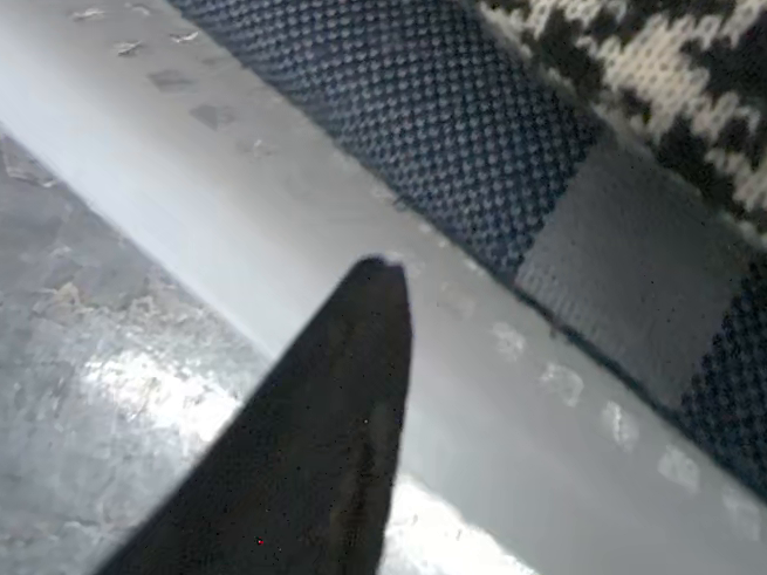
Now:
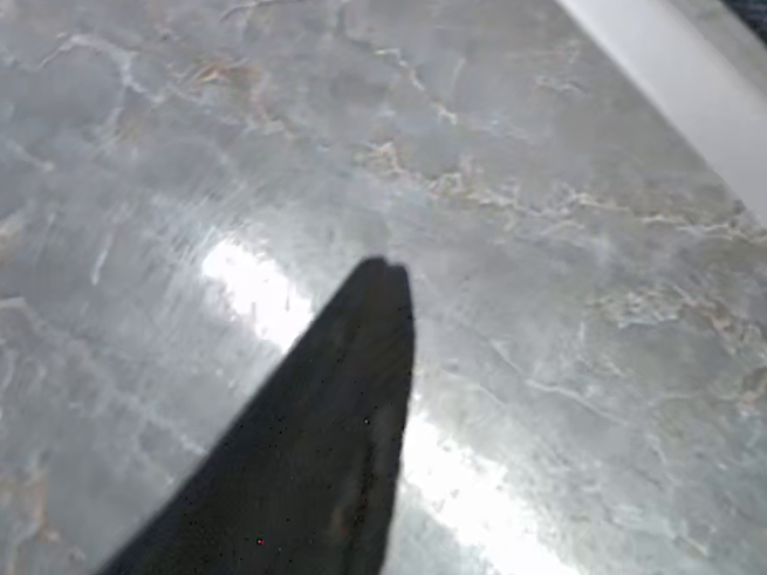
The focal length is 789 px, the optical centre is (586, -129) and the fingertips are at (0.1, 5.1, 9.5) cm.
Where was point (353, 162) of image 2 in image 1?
[32, 314]
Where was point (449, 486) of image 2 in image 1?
out of view
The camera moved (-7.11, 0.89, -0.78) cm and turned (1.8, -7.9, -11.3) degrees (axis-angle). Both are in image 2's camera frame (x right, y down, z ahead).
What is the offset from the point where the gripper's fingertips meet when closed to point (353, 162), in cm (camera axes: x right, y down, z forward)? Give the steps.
In image 1: (32, 314)
Lens distortion: small
Without the rotation = (32, 314) rotated by (-1.8, 7.9, 11.3) degrees = (104, 207)
Shift in x = 104 - 353 = -249 px
Pixels from centre = 104 - 586 = -482 px
Depth = (focal length * move right - pixels from centre * move ahead) / shift = (789 * (-7.11) - (-482) * (-0.78)) / (-249) = (-5609.79 - 375.96) / (-249) = -5985.75 / (-249) = 24.0 cm
Right of the camera ~ -7.1 cm
Down from the camera ~ 8.3 cm
From the fingertips = (right, down, depth) - fingertips = (-7.1, 8.3, 24.0) - (0.1, 5.1, 9.5) = (-7.2, 3.2, 14.5) cm
If I closed now, would that point be between the fingertips? no
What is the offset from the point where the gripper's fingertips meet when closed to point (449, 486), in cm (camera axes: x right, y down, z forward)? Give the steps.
In image 1: out of view, so can't triangulate
Estimated depth ~ 21.4 cm
Right of the camera ~ -3.8 cm
Down from the camera ~ 15.6 cm
From the fingertips = (right, down, depth) - fingertips = (-3.8, 15.6, 21.4) - (0.1, 5.1, 9.5) = (-3.9, 10.5, 11.9) cm
If I closed now, would that point be between the fingertips? no
